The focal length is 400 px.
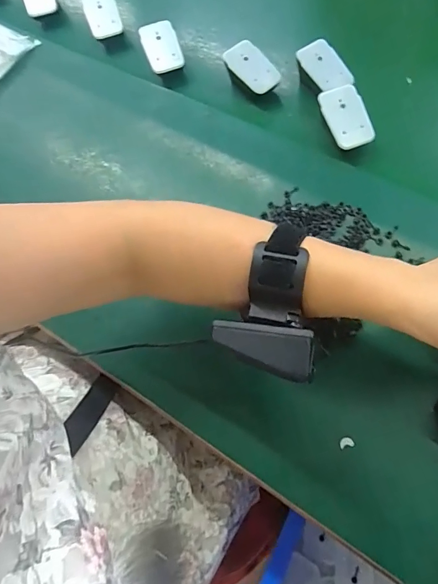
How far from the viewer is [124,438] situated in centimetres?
39.3

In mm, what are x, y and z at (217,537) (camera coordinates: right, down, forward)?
(4, 237, 449)

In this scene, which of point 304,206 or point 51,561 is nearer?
point 51,561

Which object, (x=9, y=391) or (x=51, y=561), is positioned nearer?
(x=51, y=561)

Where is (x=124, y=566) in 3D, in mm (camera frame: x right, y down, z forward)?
(-64, 194, 344)

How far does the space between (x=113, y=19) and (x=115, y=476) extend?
527 millimetres

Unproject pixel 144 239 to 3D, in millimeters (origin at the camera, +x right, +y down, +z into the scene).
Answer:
(-46, -36, 258)

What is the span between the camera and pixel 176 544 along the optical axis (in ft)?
1.290

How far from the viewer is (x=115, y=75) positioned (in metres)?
0.507

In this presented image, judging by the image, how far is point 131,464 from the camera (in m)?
0.381

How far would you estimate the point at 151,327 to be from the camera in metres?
0.362

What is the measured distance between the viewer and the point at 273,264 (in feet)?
0.816

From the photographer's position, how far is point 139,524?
14.63 inches

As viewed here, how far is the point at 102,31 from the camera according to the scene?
495mm

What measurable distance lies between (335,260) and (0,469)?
209mm

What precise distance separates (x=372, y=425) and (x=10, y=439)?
9.86 inches

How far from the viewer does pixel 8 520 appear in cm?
23.9

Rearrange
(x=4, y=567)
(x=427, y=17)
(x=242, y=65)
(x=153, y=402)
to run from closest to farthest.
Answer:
1. (x=4, y=567)
2. (x=153, y=402)
3. (x=242, y=65)
4. (x=427, y=17)

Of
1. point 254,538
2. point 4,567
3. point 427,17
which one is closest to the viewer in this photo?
point 4,567

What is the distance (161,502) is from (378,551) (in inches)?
7.36

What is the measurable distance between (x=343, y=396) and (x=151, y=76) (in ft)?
1.406

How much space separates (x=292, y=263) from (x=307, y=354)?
0.187ft

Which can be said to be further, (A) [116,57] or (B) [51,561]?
(A) [116,57]
